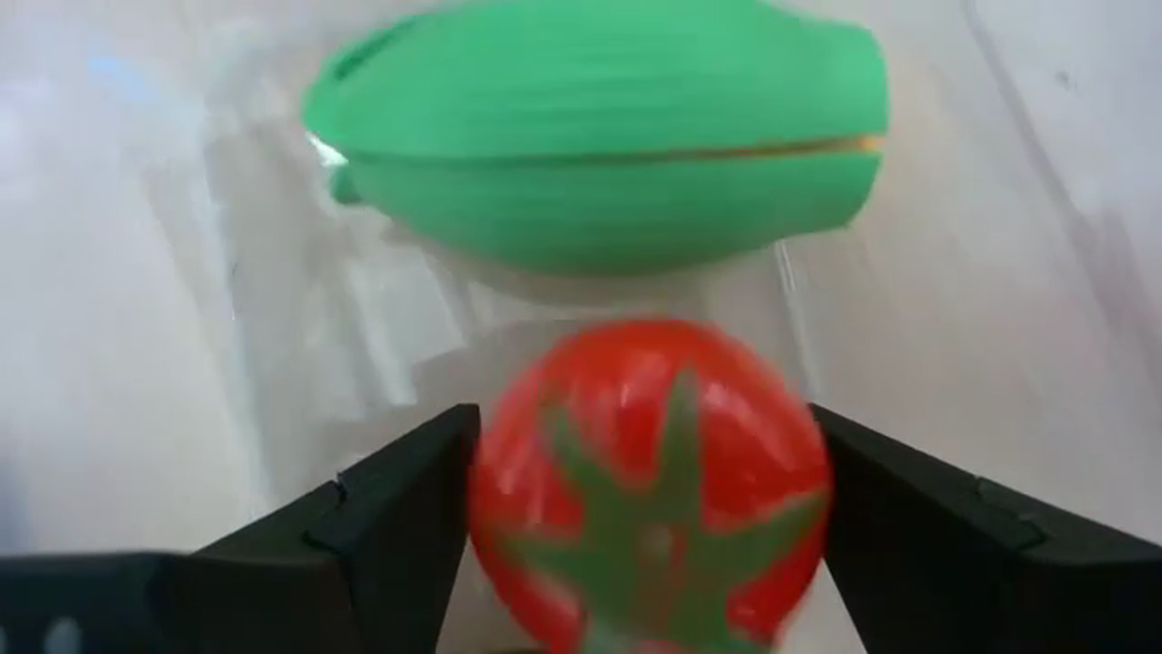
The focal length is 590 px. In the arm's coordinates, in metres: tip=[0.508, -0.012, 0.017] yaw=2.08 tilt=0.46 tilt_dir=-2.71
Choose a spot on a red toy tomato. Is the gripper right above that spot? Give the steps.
Red toy tomato: pixel (650, 482)
Where the gripper would land: (640, 435)
Offset right in the image ≈ -0.003 m
Offset up in the image ≈ -0.004 m
Image right, in the arm's axes = (cos(yaw), sin(yaw)) = (cos(2.08), sin(2.08)) = (-0.487, 0.873)
Image up, in the arm's axes = (-sin(yaw), cos(yaw)) = (-0.873, -0.487)
Move = offset right × image right + offset up × image up = -0.003 × (-0.487, 0.873) + (-0.004) × (-0.873, -0.487) = (0.005, -0.001) m
Target = tip + move = (0.508, -0.012) + (0.005, -0.001) = (0.513, -0.013) m
Length of the move = √(0.005² + (-0.001)²) = 0.005 m
Lined up (within 0.02 m)? 0.005 < 0.02, so yes
